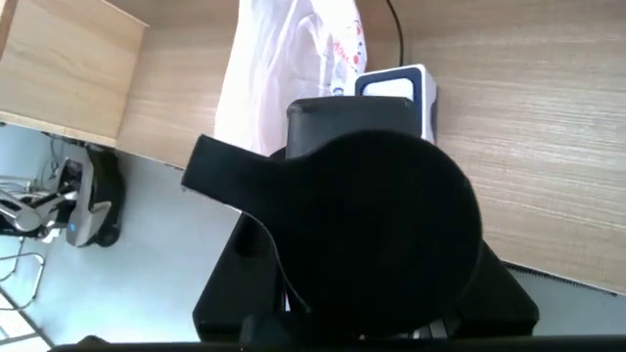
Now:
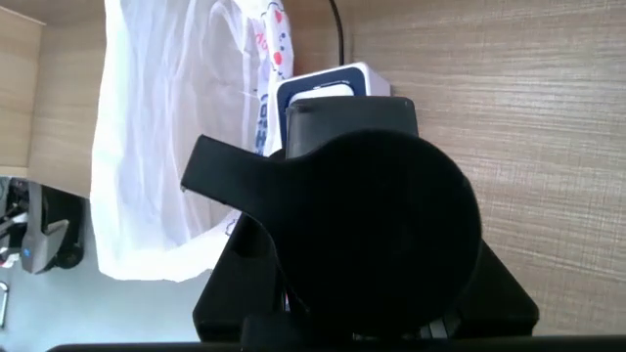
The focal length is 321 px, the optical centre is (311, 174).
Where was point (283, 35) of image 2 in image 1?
[360, 43]
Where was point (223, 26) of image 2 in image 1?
[307, 36]
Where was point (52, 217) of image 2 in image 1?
[99, 197]
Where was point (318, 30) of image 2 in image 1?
[383, 43]
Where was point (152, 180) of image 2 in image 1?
[244, 144]
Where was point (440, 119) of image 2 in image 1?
[472, 112]
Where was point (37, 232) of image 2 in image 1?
[84, 209]
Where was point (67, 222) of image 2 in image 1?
[109, 204]
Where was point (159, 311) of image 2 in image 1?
[185, 294]
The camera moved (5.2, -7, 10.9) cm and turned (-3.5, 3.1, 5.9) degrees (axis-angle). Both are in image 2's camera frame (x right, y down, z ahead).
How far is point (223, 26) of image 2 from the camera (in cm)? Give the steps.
In image 1: (307, 36)
Lens distortion: small
With the camera's turn undone = (307, 36) rotated by (3.5, -3.1, -5.9) degrees = (274, 14)
Parallax in x = 274 − 223 = 51 px
Pixels from centre = 274 − 311 = -37 px
Depth = (focal length × move right − pixels from centre × move ahead) ÷ parallax = (321 × 5.2 − (-37) × 10.9) ÷ 51 = (1669.2 − (-403.3)) ÷ 51 = 2072.5 ÷ 51 = 40.6 cm
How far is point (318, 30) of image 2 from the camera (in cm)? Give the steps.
In image 1: (383, 43)
Lens distortion: small
With the camera's turn undone = (383, 43) rotated by (3.5, -3.1, -5.9) degrees = (352, 15)
Parallax in x = 352 − 318 = 34 px
Pixels from centre = 352 − 311 = 41 px
Depth = (focal length × move right − pixels from centre × move ahead) ÷ parallax = (321 × 5.2 − 41 × 10.9) ÷ 34 = (1669.2 − 446.9) ÷ 34 = 1222.3 ÷ 34 = 35.9 cm
